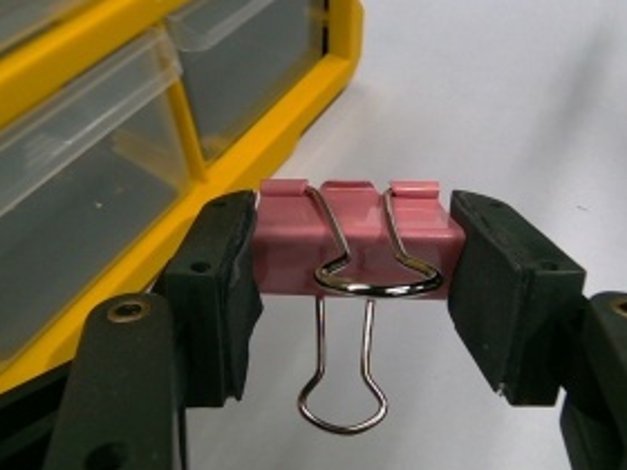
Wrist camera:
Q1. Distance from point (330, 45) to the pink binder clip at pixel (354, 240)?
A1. 22.9 centimetres

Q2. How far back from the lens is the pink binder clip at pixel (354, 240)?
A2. 8.9 centimetres

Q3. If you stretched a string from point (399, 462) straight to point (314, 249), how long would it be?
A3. 12.6 centimetres

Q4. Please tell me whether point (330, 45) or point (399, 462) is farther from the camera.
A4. Point (330, 45)

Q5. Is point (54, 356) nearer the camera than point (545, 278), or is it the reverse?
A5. Point (545, 278)

